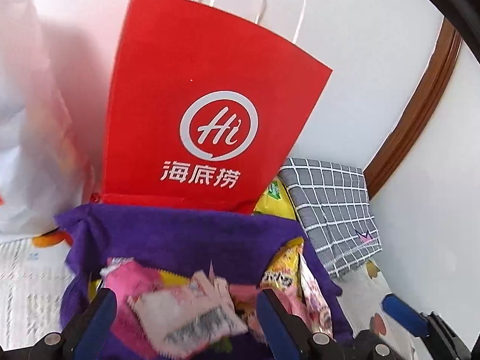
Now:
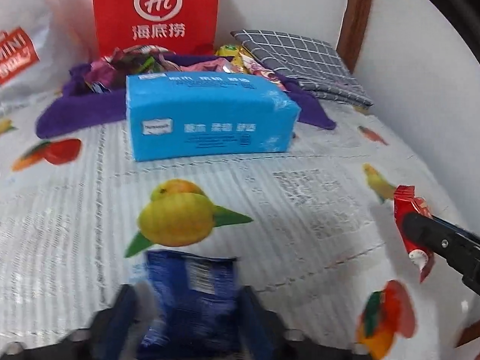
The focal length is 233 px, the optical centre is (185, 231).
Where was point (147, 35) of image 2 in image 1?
[182, 178]
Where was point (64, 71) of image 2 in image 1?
[49, 215]
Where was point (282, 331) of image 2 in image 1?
on the gripper
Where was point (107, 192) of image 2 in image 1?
out of view
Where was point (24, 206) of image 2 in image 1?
out of view
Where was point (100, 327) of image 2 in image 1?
on the gripper
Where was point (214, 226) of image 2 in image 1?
out of view
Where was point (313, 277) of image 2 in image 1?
out of view
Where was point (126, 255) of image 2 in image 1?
out of view
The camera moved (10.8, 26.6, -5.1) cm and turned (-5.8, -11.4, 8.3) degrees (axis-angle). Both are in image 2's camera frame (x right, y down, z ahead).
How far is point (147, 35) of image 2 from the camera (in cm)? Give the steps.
Same point in image 1: (182, 178)
Lens distortion: too large to triangulate
Estimated depth ~ 30.9 cm
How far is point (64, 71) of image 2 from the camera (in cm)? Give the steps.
Same point in image 1: (49, 215)
Lens distortion: too large to triangulate
Estimated depth ~ 30.4 cm
